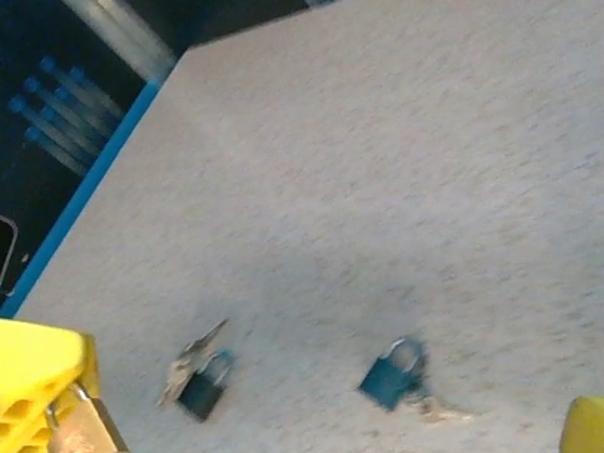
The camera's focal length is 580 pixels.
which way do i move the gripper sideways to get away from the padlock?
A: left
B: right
A
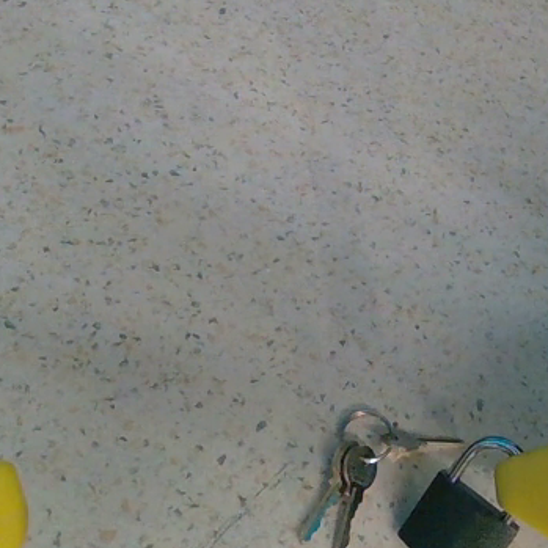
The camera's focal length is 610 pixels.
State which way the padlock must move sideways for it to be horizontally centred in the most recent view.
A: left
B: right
A
